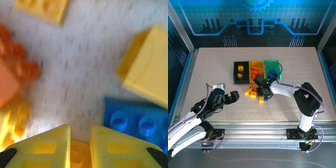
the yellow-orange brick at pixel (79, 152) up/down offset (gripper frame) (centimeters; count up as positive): -2.5
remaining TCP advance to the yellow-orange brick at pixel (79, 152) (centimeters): 0.5
